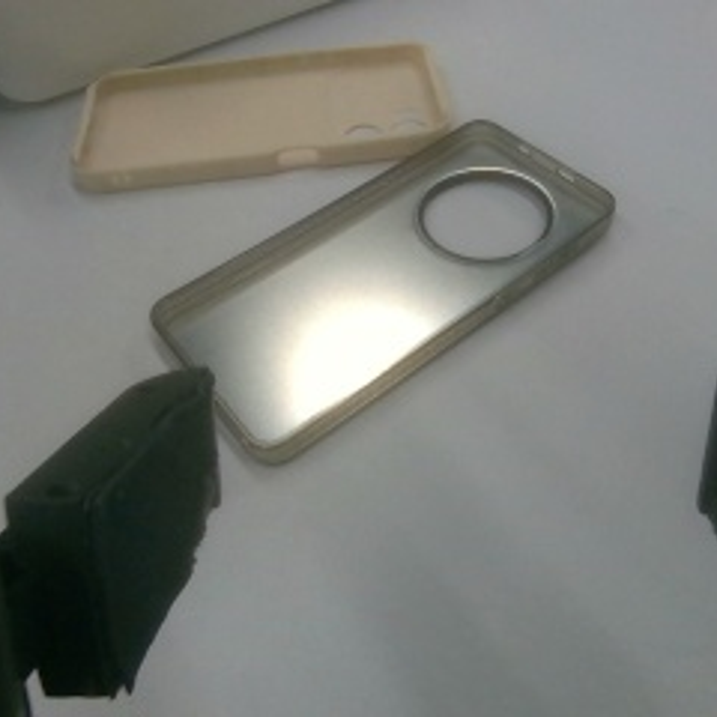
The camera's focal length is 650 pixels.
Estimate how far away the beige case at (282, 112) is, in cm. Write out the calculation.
True size ~ 16.9 cm
Edge pixels: (78, 135), (443, 95)
Apparent size = sqrt((443 - 78)**2 + (135 - 95)**2) = 367 px
Distance = focal length * true size / apparent size = 650 * 16.9 / 367 = 29.9 cm
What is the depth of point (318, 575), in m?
0.180
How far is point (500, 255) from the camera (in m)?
0.250
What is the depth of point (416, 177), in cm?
27.8
